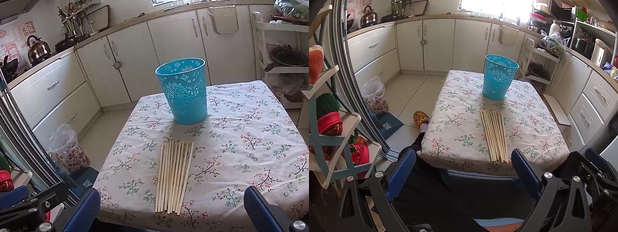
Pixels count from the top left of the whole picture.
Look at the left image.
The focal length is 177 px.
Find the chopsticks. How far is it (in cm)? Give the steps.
Position in the image: (174, 176)
Edge pixels: (157, 174), (187, 178)
Apparent size = √((187 − 157)² + (178 − 174)²) = 30 px
Physical size ≈ 6.6 cm
Distance from the camera = focal length × physical size / apparent size = 177 × 6.6 / 30 = 38.9 cm
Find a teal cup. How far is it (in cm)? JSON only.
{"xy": [183, 90], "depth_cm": 42.1}
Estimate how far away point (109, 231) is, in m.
0.367
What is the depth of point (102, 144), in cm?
131.8
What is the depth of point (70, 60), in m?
1.272
